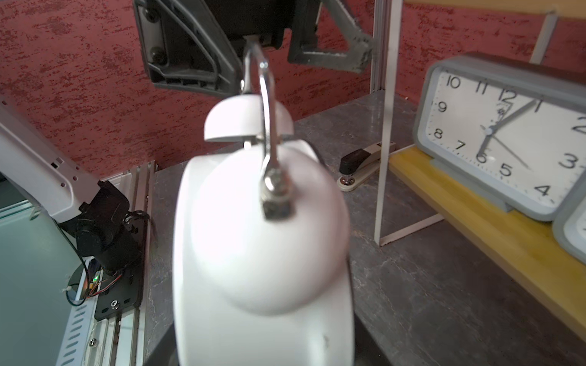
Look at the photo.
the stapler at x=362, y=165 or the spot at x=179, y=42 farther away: the stapler at x=362, y=165
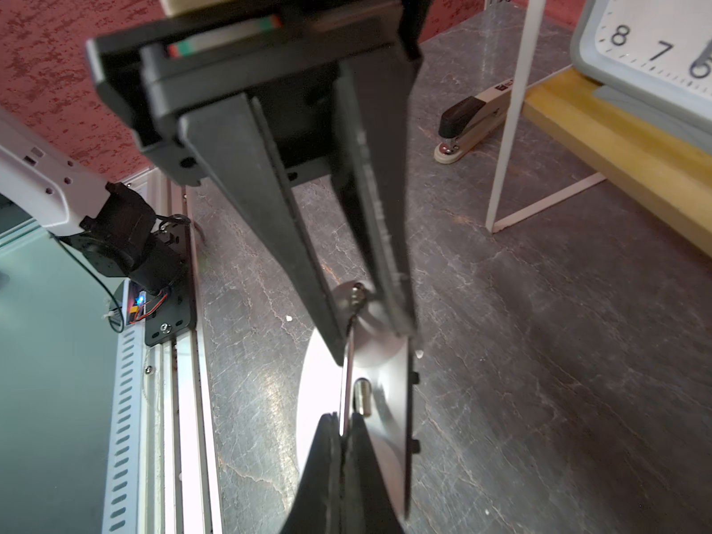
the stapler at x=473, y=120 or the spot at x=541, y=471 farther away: the stapler at x=473, y=120
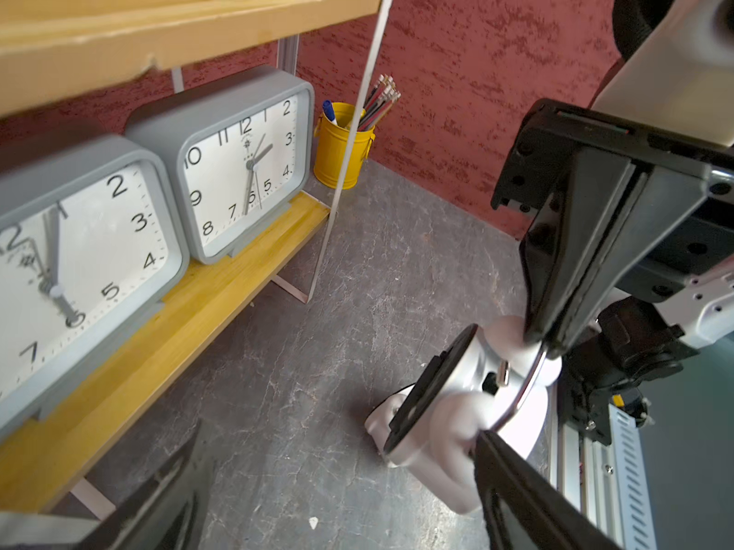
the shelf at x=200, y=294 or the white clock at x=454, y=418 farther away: the shelf
